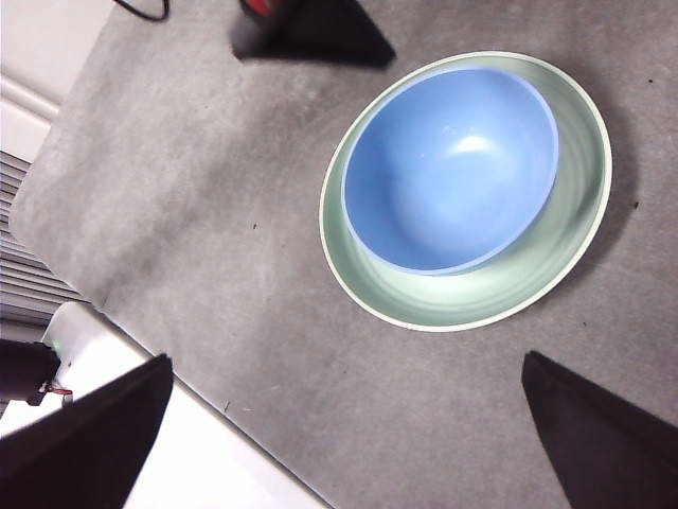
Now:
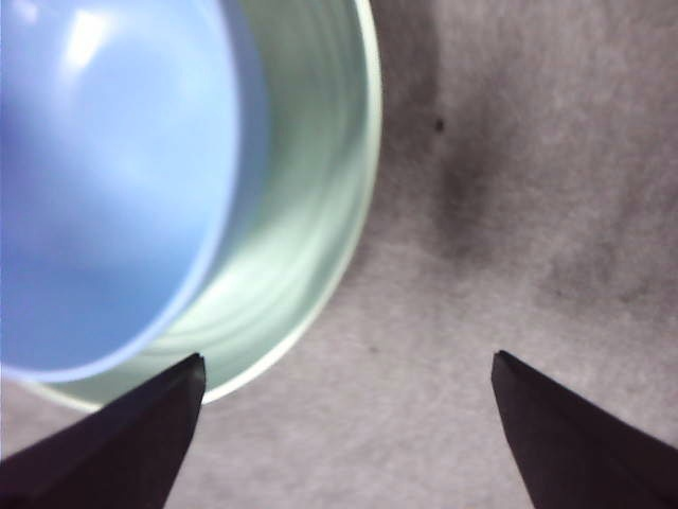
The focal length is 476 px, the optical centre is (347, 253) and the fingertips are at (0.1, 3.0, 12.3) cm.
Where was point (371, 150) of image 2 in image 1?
[599, 214]
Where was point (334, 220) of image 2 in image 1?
[564, 252]
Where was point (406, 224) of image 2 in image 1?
[611, 254]
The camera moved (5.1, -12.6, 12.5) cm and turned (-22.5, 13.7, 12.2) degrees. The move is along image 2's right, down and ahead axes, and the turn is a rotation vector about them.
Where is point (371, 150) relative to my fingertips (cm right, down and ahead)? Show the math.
In image 1: (599, 214)
Lens distortion: small
With the camera's turn undone = (599, 214) rotated by (22.5, -13.7, -12.2) degrees = (456, -22)
Shift in y = -22 − 150 = -172 px
Pixels from centre = -22 − 253 = -275 px
Depth = (focal length × move down − pixels from centre × move ahead) ÷ shift = (476 × (-12.6) − (-275) × 12.5) ÷ (-172) = (-5997.6 − (-3437.5)) ÷ (-172) = -2560.1 ÷ (-172) = 14.9 cm
Right of the camera = (x − centre x) × depth ÷ focal length = (371 − 347) × 14.9 ÷ 476 = 0.8 cm
Down from the camera = (y − centre y) × depth ÷ focal length = (150 − 253) × 14.9 ÷ 476 = -3.2 cm
Offset = (right, down, depth) − fingertips = (0.8, -3.2, 14.9) − (0.1, 3.0, 12.3) = (0.7, -6.2, 2.6) cm
Between the fingers? no
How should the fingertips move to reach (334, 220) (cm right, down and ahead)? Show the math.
In image 1: (564, 252)
Lens distortion: small
With the camera's turn undone = (564, 252) rotated by (22.5, -13.7, -12.2) degrees = (426, 27)
Shift in y = 27 − 220 = -193 px
Pixels from centre = 27 − 253 = -226 px
Depth = (focal length × move down − pixels from centre × move ahead) ÷ shift = (476 × (-12.6) − (-226) × 12.5) ÷ (-193) = (-5997.6 − (-2825)) ÷ (-193) = -3172.6 ÷ (-193) = 16.4 cm
Right of the camera = (x − centre x) × depth ÷ focal length = (334 − 347) × 16.4 ÷ 476 = -0.4 cm
Down from the camera = (y − centre y) × depth ÷ focal length = (220 − 253) × 16.4 ÷ 476 = -1.1 cm
Offset = (right, down, depth) − fingertips = (-0.4, -1.1, 16.4) − (0.1, 3.0, 12.3) = (-0.5, -4.1, 4.1) cm
Between the fingers? no
